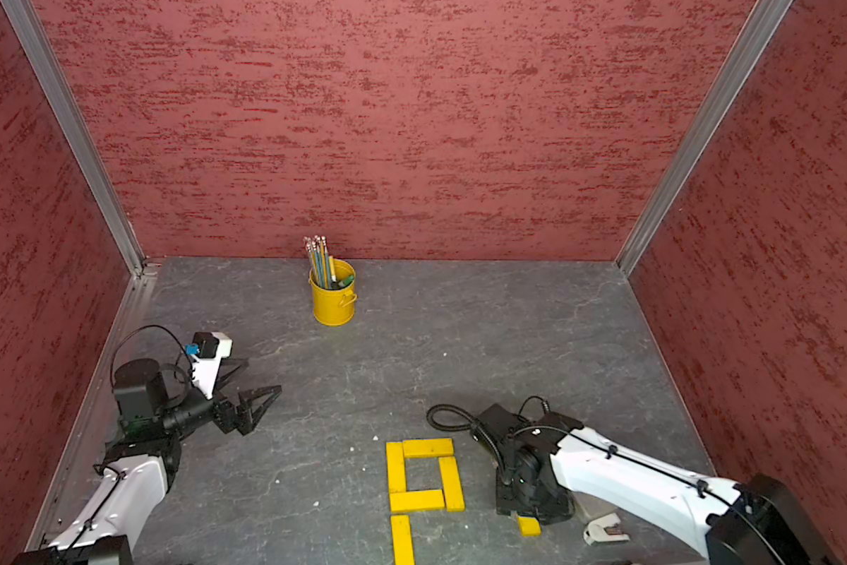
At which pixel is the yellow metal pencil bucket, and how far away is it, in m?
(332, 306), 1.059 m
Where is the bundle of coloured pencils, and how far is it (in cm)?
(320, 262), 103.9 cm
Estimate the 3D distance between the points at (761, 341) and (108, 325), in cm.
128.8
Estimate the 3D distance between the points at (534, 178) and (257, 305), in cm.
66.2
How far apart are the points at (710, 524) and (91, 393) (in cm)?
105.9
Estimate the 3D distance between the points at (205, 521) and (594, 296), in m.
0.947
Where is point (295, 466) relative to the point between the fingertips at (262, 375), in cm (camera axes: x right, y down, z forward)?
4.2, 17.4, 8.7
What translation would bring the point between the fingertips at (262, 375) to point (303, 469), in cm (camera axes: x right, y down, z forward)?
5.7, 17.9, 8.7
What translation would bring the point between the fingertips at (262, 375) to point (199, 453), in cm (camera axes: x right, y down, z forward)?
-13.3, 15.4, 9.7
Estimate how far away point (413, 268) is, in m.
1.236
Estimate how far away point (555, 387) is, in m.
1.020
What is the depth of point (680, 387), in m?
1.071
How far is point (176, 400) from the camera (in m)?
0.736
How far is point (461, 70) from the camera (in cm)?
90.0
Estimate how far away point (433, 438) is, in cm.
93.1
